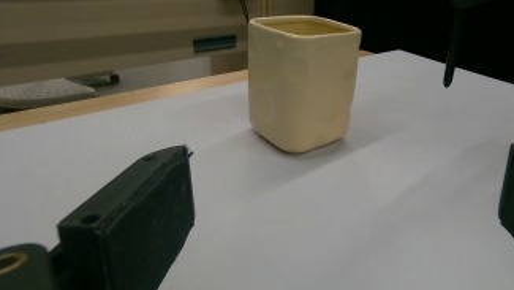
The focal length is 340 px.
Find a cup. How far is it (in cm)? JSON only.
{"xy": [302, 81], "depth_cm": 27.6}
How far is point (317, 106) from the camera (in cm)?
29.5
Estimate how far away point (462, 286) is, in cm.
20.2
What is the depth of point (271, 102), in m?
0.30
